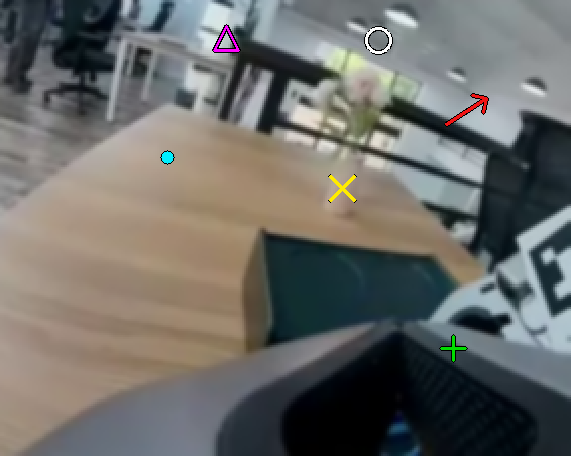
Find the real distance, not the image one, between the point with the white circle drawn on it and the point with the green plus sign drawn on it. Approx. 20 ft
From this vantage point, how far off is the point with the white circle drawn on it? Approx. 16 ft
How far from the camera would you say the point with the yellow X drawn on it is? Approx. 2 ft
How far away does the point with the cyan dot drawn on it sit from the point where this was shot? Approx. 2 ft
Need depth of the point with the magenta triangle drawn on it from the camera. Approx. 16 ft
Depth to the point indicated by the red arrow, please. Approx. 16 ft
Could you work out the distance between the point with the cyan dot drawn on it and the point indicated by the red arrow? Approx. 20 ft
